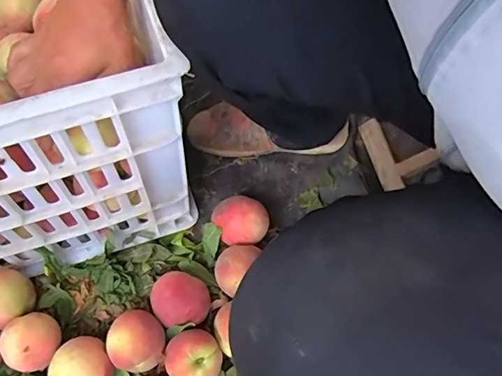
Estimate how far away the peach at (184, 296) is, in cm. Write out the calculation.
Endpoints: (149, 299), (211, 299)
Real size ≈ 8.0 cm
Size in pixels = 211 - 149 = 62 px
Focal length ≈ 430 px
Depth = focal length × real size / size in pixels = 430 × 8.0 / 62 = 55.5 cm
